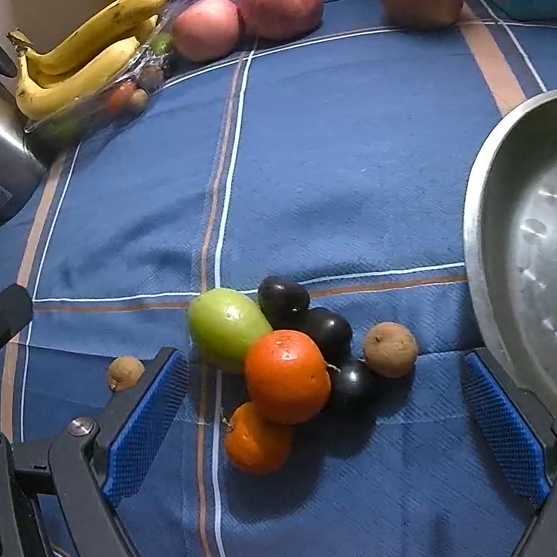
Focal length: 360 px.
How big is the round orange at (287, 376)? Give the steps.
Real size ≈ 3.3 cm
Edge pixels: (246, 386), (326, 367)
Size in pixels = √((326 - 246)² + (386 - 367)²) = 82 px
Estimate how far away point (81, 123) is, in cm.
30.5
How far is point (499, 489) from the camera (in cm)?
13.0
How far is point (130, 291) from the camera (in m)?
0.222
